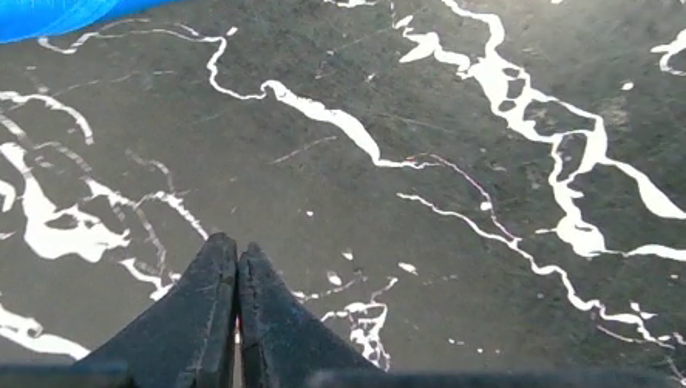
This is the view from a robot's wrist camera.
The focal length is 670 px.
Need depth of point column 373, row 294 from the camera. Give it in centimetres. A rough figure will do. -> Roughly 27 cm
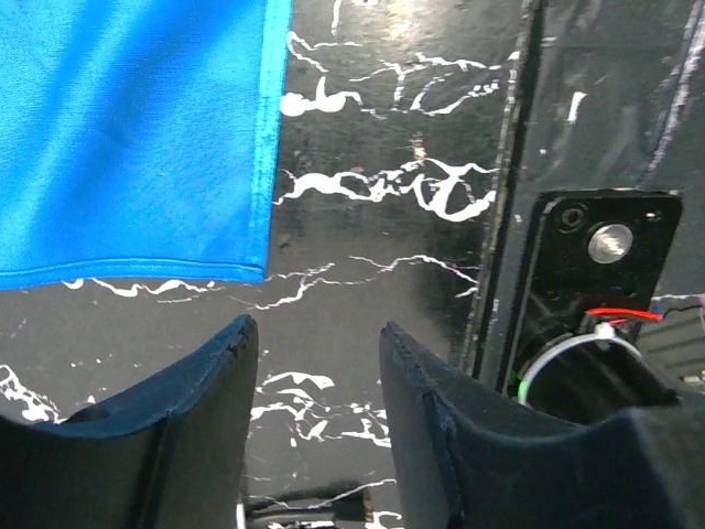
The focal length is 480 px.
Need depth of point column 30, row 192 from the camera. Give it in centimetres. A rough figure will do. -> Roughly 18 cm
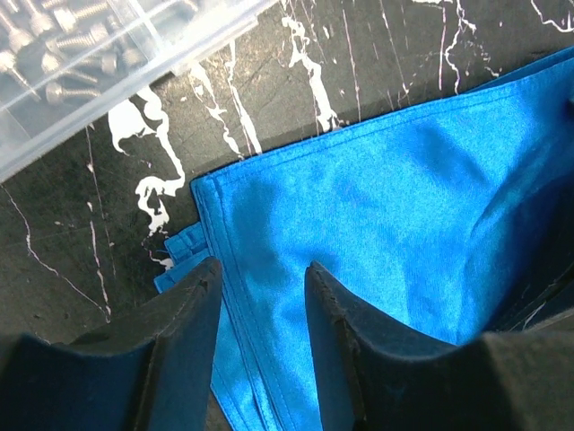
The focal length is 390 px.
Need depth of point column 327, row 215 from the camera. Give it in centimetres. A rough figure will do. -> Roughly 18 cm
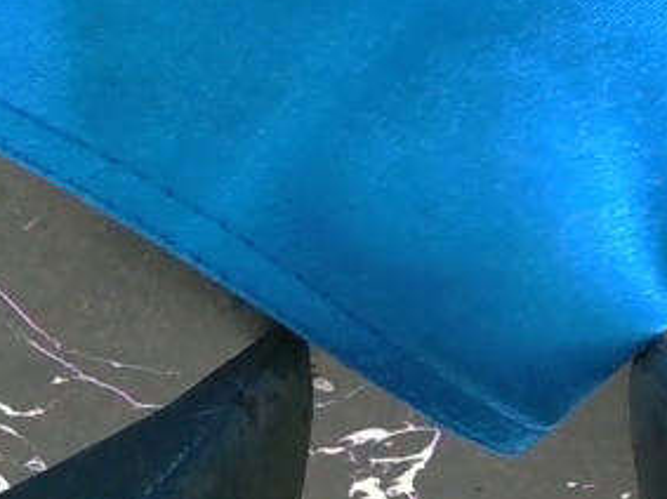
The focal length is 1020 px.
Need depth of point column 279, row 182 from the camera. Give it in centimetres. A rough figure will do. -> Roughly 13 cm
